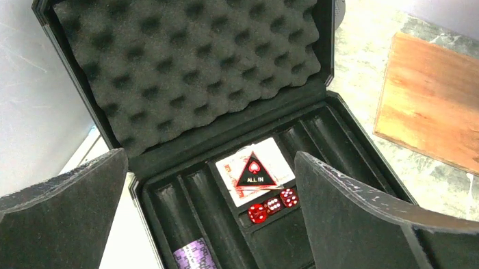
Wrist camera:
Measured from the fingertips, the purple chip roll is 0.23 metres away.
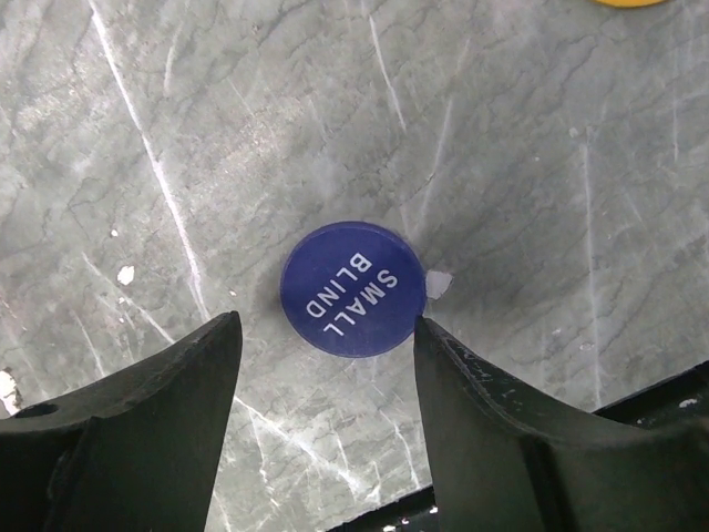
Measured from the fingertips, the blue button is 0.02 metres away.
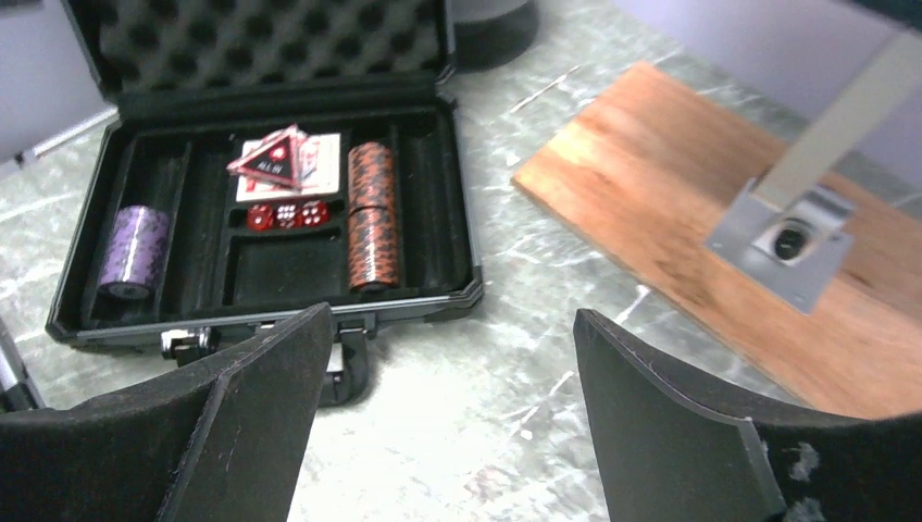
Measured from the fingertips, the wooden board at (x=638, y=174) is 0.36 metres away.
